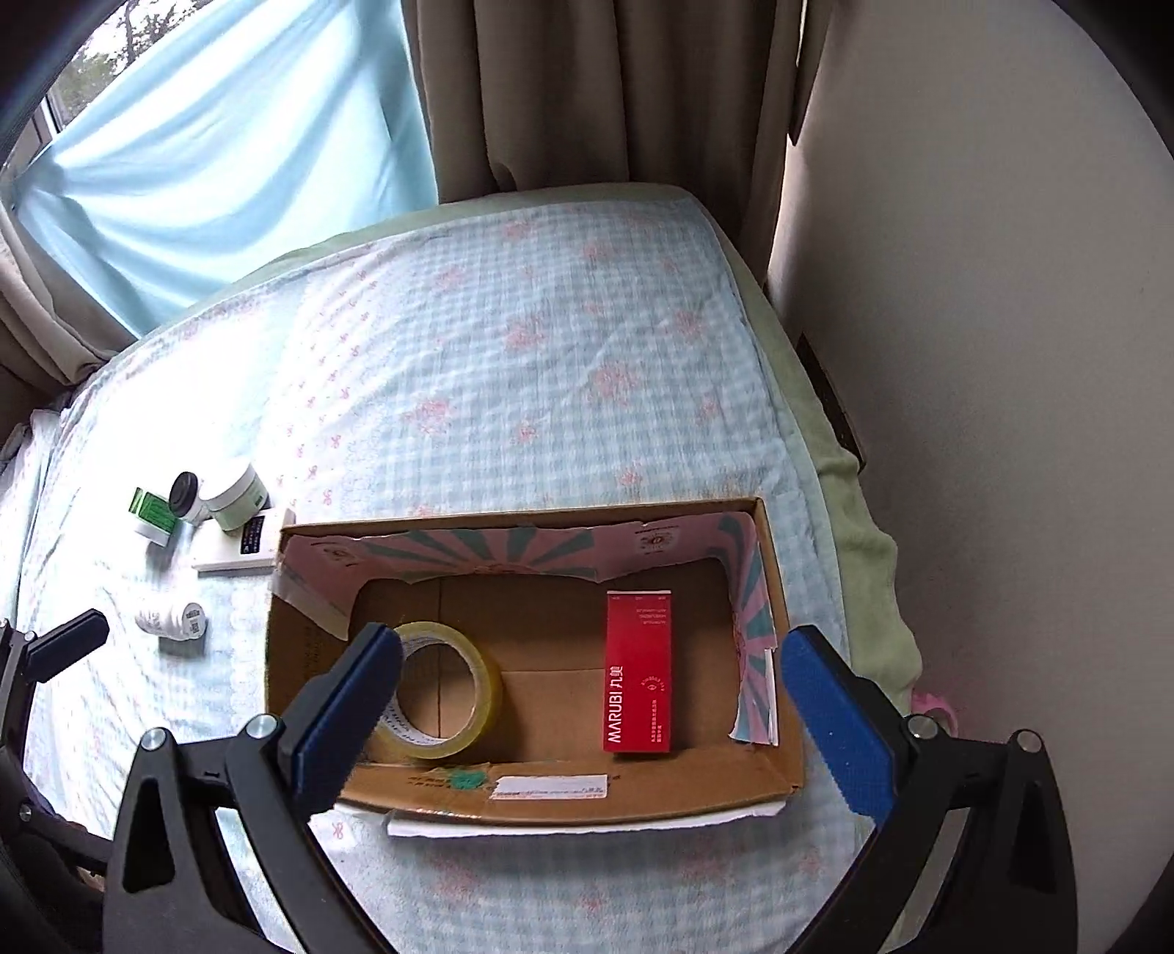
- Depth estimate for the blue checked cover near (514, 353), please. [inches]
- 16.4 in
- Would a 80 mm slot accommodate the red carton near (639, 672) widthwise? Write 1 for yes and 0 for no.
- 1
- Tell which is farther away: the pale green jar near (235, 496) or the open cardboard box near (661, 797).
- the pale green jar
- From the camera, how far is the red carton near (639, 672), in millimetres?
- 260 mm
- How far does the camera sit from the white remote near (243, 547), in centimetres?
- 34.4 cm
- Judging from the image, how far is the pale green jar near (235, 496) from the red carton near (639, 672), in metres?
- 0.391 m
